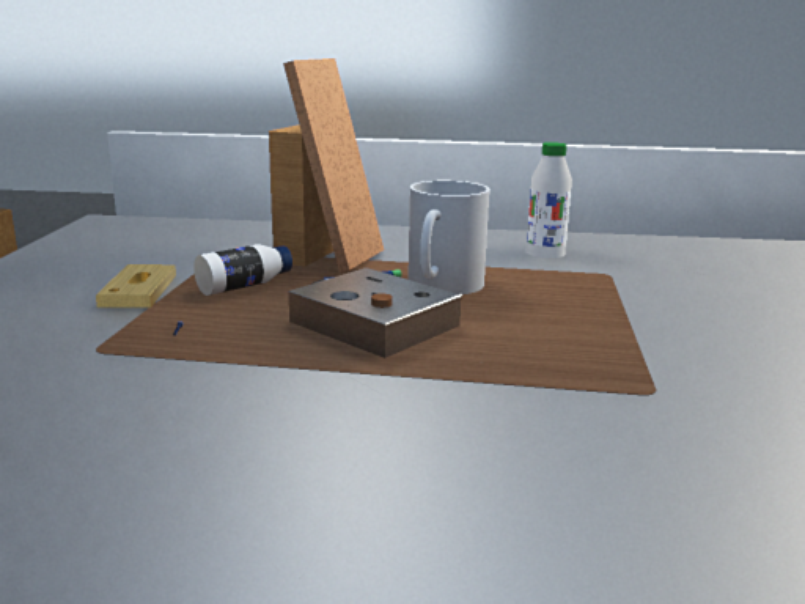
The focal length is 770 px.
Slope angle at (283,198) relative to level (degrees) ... 90°
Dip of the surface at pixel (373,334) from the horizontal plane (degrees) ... 90°
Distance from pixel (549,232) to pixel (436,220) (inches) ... 8.5in
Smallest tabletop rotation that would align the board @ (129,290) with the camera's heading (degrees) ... 3°
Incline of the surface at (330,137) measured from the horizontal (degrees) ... 74°
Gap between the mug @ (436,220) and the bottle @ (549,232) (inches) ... 4.8in
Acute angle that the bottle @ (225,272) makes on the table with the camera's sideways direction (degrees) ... 41°
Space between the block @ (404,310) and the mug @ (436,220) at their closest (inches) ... 1.0in
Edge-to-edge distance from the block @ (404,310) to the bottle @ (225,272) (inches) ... 3.6in
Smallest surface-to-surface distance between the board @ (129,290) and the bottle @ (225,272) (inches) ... 1.3in
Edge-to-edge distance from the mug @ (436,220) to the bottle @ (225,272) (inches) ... 5.1in
